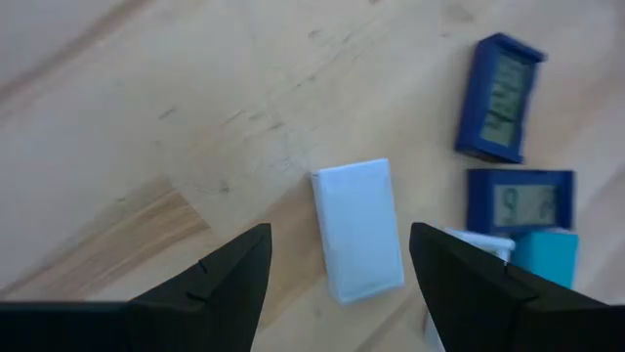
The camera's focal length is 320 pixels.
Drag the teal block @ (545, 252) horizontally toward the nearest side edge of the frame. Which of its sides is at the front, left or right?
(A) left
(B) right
B
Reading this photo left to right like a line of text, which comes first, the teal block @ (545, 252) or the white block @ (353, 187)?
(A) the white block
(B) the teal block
A
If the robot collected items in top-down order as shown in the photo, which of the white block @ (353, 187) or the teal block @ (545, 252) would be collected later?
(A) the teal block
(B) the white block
A
